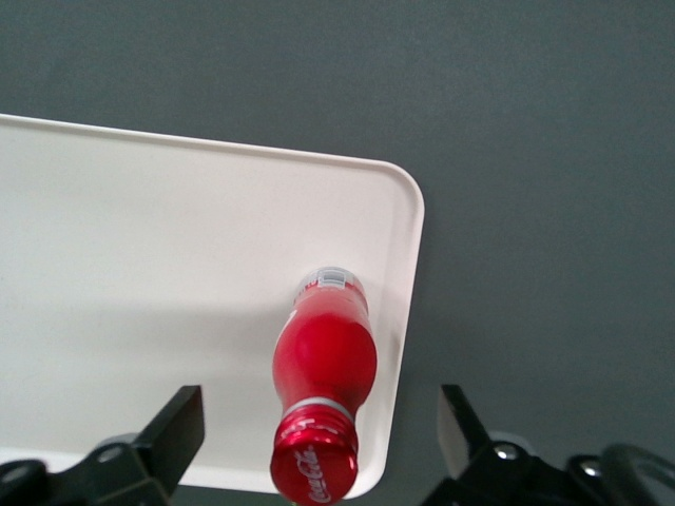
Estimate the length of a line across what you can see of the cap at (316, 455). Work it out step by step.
True size ≈ 2.9 cm
Opposite edges: (272, 455), (355, 455)
Size in pixels = 355 - 272 = 83 px
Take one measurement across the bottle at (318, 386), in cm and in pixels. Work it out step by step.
True size ≈ 4.2 cm
Opposite edges: (276, 385), (370, 388)
Size in pixels = √((370 - 276)² + (388 - 385)²) = 94 px
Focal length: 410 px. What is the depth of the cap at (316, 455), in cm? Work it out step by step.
Distance from the camera = focal length × true size / size in pixels = 410 × 2.9 / 83 = 14.3 cm
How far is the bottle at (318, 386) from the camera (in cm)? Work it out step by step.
Distance from the camera = focal length × true size / size in pixels = 410 × 4.2 / 94 = 18.3 cm
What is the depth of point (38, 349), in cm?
29.7
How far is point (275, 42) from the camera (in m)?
0.27
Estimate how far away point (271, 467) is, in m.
0.14
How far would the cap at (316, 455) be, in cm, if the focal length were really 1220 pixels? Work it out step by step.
Distance from the camera = focal length × true size / size in pixels = 1220 × 2.9 / 83 = 42.6 cm
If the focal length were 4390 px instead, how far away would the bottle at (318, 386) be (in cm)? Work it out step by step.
Distance from the camera = focal length × true size / size in pixels = 4390 × 4.2 / 94 = 196.1 cm
